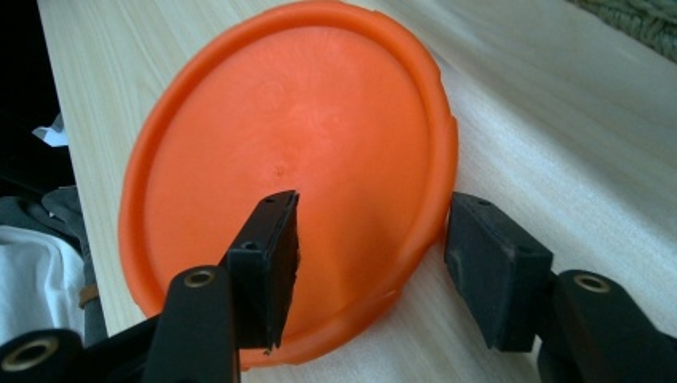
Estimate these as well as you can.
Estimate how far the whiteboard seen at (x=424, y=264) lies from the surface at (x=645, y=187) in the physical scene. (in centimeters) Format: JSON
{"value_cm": null}
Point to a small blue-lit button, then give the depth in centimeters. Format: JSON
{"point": null, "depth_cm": null}
